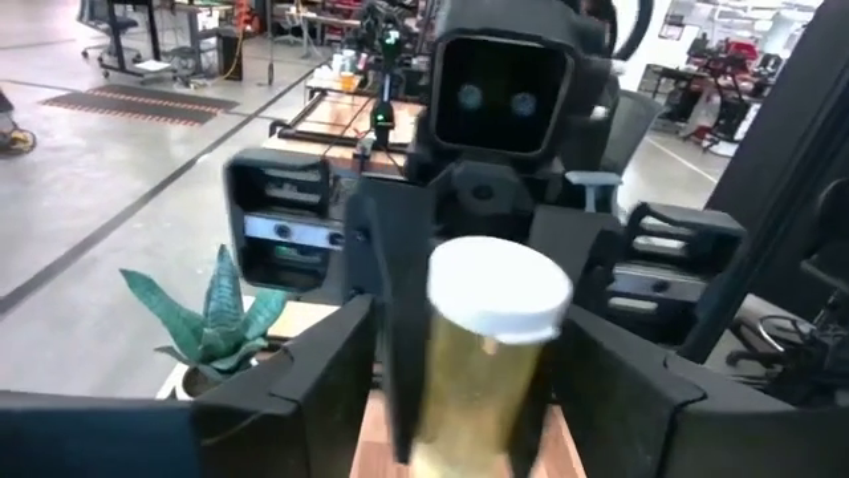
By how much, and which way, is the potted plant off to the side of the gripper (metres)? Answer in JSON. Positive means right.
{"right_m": -0.244}
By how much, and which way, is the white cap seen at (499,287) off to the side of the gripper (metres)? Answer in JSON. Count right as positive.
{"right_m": 0.004}
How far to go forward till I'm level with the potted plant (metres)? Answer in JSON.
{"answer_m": 0.312}
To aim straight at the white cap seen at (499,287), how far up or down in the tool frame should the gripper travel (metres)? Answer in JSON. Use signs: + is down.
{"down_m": -0.019}
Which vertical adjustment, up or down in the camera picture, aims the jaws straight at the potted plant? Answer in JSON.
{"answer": "down"}
